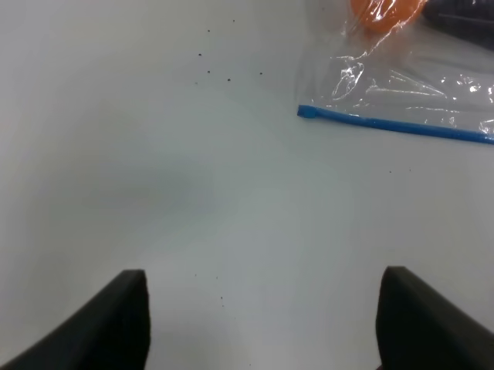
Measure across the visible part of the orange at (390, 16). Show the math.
Actual size ≈ 6.3 cm
Edges: (356, 16), (417, 16)
Size in pixels = 417 - 356 = 61 px
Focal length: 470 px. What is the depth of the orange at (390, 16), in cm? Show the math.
Distance from the camera = focal length · actual size / size in pixels = 470 · 6.3 / 61 = 48.5 cm
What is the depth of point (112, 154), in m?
0.433
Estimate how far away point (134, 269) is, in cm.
38.7
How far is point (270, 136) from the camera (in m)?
0.444
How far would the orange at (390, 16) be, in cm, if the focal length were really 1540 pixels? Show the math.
Distance from the camera = focal length · actual size / size in pixels = 1540 · 6.3 / 61 = 159.0 cm
